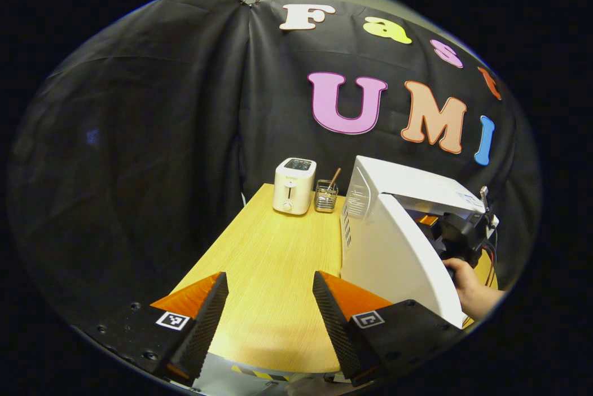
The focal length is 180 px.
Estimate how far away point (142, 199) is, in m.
0.409
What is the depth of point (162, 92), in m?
0.367
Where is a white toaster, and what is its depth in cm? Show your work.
Pixel: (294, 170)
Opposite edges: (274, 183), (312, 188)
Apparent span = √((312 - 274)² + (188 - 183)²) = 38 px
True span ≈ 11.6 cm
Depth = focal length × true span / apparent span = 180 × 11.6 / 38 = 54.9 cm
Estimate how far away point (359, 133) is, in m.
0.617
